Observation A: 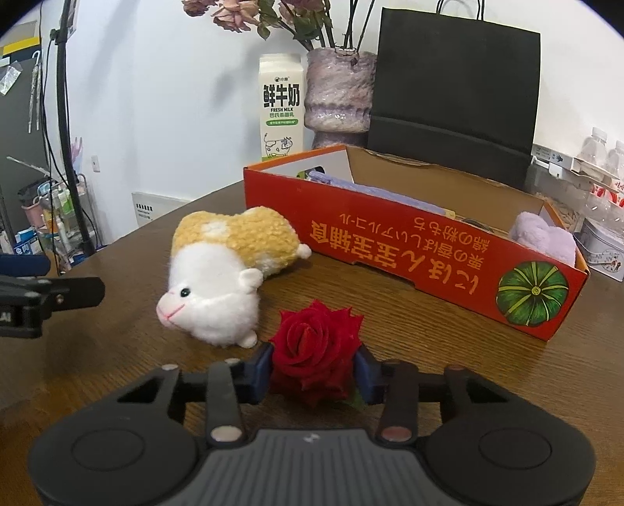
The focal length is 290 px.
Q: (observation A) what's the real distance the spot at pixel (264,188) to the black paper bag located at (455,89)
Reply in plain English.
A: A straight line from the spot at pixel (264,188) to the black paper bag located at (455,89) would be 313 mm long.
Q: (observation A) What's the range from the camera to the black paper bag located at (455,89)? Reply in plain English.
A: Measured from the camera, the black paper bag located at (455,89) is 311 mm away.
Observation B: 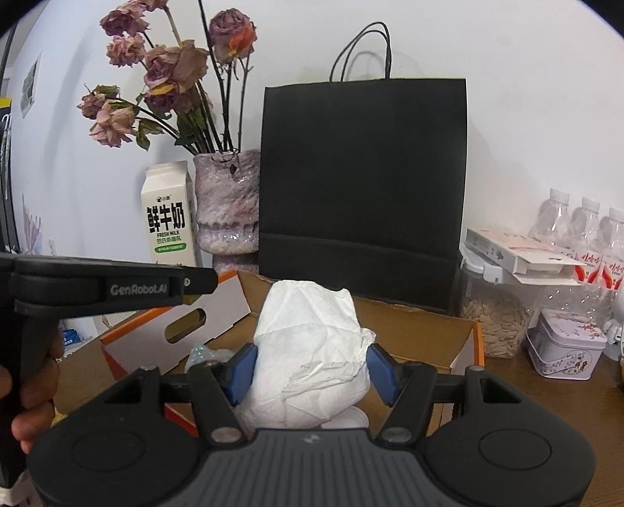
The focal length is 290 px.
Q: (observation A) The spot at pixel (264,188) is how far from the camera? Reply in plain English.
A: From the lens, the spot at pixel (264,188) is about 269 mm away.
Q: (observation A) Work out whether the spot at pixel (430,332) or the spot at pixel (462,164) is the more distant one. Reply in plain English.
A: In terms of distance to the camera, between the spot at pixel (430,332) and the spot at pixel (462,164) the larger belongs to the spot at pixel (462,164).
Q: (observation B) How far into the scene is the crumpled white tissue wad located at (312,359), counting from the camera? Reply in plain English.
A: Relative to the camera, the crumpled white tissue wad located at (312,359) sits at a depth of 134 mm.
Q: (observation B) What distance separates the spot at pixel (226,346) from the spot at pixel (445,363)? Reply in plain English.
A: Measured point to point, the spot at pixel (226,346) and the spot at pixel (445,363) are 269 mm apart.
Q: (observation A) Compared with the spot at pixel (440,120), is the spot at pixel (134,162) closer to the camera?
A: No
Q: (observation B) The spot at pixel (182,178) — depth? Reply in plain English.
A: The distance from the camera to the spot at pixel (182,178) is 373 mm.
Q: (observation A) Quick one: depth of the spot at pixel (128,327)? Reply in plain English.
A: The spot at pixel (128,327) lies at roughly 184 mm from the camera.
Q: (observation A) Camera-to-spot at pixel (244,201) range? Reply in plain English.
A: The distance from the camera to the spot at pixel (244,201) comes out to 398 mm.
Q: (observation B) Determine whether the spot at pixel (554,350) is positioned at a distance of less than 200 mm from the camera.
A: No
